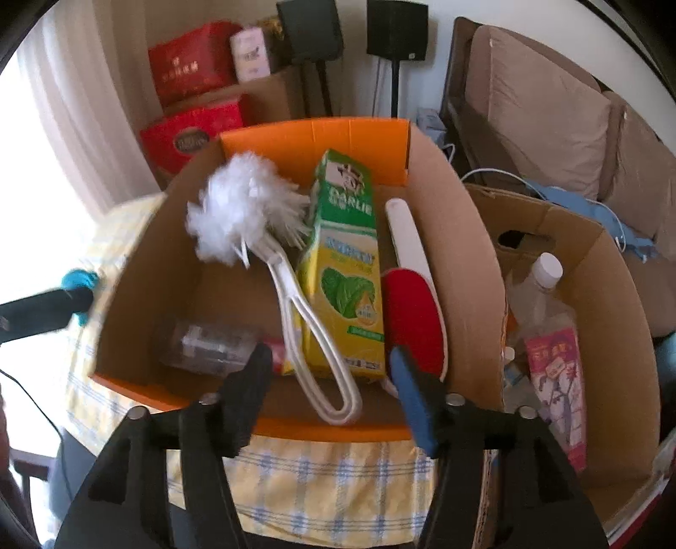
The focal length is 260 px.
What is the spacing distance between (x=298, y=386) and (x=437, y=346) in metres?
0.106

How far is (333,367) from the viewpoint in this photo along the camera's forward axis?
0.116m

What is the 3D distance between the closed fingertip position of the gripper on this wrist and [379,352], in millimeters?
42

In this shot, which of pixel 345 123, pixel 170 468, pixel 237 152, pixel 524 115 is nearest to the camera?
pixel 170 468

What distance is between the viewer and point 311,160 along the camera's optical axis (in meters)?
0.288

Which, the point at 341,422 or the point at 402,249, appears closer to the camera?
the point at 341,422

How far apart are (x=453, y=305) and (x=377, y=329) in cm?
6.3

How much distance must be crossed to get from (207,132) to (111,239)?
366 millimetres

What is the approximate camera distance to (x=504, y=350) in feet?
0.348

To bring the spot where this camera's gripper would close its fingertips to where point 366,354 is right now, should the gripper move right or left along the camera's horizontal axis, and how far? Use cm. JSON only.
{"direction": "right", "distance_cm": 2.0}

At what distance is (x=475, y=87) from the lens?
562 millimetres

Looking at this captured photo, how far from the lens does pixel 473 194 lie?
22.6 centimetres

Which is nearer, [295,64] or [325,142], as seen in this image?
[325,142]

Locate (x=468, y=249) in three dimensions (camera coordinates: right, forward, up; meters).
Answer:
(0.095, 0.160, 0.022)

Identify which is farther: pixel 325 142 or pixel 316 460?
pixel 325 142

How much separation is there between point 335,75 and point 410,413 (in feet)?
3.231

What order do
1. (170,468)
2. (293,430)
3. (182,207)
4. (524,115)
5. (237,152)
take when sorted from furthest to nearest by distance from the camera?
(524,115) → (237,152) → (182,207) → (170,468) → (293,430)

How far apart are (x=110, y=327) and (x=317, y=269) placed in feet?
0.513

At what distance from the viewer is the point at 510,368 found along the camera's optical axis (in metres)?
0.228

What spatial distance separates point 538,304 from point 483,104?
71.9 cm

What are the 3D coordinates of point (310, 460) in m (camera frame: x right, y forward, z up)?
(-0.014, 0.154, -0.129)

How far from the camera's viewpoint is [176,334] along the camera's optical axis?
18.2 cm

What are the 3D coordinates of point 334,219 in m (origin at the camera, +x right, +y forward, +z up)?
(0.003, 0.200, 0.048)

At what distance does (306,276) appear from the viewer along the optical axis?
170 mm

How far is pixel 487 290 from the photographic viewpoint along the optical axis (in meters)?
0.133

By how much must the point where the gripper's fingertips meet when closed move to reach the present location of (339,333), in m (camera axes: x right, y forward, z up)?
(0.004, 0.020, 0.006)

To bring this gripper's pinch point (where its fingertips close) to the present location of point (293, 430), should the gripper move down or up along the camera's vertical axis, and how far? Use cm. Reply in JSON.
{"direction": "down", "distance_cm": 2.3}
